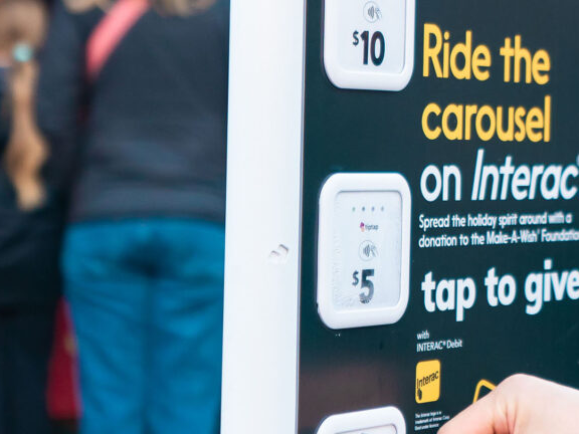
**From this photo, how wide is the black jacket at 140,116?
(A) 0.29 metres
(B) 0.49 metres**
B

**Tell me the distance between the camera and the black jacket at 140,116.
(A) 1.89 metres
(B) 3.03 metres
(C) 4.85 metres
(D) 1.18 metres**
C

